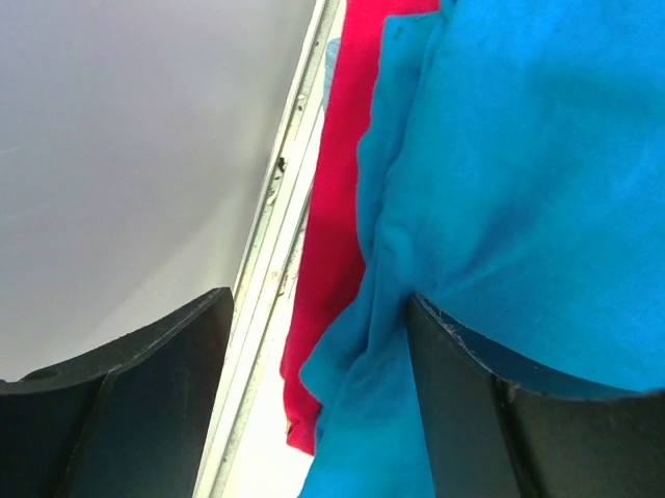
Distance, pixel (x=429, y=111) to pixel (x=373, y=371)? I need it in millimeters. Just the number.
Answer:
98
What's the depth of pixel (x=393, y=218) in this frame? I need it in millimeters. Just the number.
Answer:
150
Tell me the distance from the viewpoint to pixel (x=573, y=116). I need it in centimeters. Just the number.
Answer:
14
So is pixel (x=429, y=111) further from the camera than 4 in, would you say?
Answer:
yes
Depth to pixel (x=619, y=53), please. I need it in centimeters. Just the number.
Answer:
13
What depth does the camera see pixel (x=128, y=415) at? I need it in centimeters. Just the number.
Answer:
8
